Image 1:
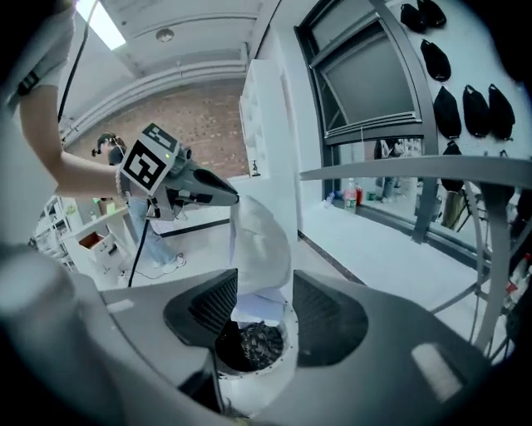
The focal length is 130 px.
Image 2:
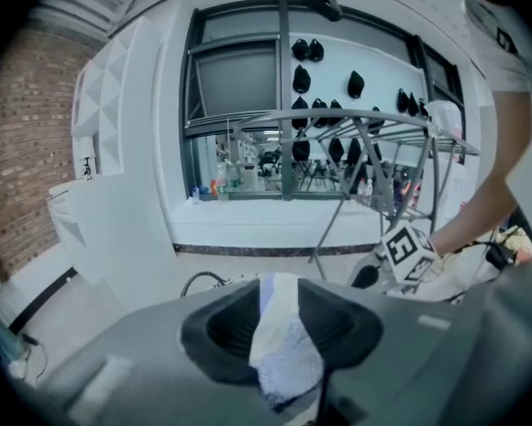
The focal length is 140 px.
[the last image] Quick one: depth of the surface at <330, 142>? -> 103.0 cm or so.
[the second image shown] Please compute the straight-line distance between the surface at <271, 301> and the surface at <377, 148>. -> I get 144.3 cm.
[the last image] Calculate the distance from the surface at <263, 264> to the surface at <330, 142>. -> My estimate is 113.0 cm.
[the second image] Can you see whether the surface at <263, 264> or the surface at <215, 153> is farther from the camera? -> The surface at <215, 153> is more distant.
